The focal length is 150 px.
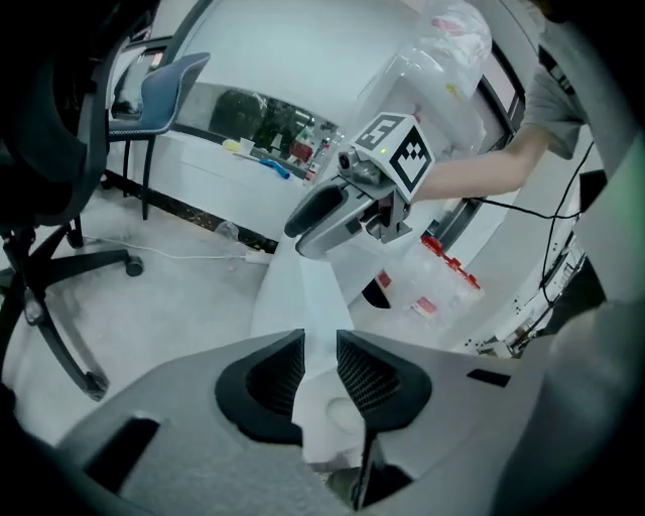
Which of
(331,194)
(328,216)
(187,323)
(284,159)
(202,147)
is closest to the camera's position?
(328,216)

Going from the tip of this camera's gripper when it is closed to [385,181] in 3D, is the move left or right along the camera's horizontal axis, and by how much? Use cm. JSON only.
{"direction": "right", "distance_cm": 5.7}

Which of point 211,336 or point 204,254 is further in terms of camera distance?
point 204,254

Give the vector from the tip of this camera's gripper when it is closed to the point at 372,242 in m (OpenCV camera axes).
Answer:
(0.120, -0.086, 0.270)

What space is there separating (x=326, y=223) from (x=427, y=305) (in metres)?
0.85

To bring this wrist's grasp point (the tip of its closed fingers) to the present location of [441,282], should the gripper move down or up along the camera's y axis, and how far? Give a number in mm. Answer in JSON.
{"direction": "down", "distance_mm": 92}

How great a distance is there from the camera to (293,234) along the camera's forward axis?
0.22 m

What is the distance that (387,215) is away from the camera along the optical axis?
171 mm

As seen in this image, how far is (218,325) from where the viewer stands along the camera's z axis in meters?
0.39

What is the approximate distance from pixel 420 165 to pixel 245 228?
74.1 cm

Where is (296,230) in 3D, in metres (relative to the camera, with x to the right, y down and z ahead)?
(-0.037, -0.036, 0.214)

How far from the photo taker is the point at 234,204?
625 mm

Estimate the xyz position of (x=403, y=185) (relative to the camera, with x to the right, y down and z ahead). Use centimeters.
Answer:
(8.2, -7.1, 13.7)

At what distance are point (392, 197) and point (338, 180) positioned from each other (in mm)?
80

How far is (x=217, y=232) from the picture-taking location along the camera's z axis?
607 millimetres

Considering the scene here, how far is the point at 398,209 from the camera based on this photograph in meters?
0.16

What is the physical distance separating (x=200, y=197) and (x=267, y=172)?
35.6cm

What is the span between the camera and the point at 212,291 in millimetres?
460

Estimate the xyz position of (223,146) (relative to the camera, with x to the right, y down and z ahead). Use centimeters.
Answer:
(-46.3, -50.6, 54.5)

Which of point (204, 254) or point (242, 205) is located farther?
point (242, 205)

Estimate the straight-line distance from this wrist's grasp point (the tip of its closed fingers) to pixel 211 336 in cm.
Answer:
45.2

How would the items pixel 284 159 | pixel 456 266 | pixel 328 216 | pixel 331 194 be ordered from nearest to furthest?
pixel 328 216
pixel 331 194
pixel 456 266
pixel 284 159

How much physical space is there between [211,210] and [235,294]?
442 mm

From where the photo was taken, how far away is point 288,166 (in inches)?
32.54

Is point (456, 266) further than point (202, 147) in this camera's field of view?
Yes

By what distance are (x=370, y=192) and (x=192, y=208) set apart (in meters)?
0.85

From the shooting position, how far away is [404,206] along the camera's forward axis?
162 mm
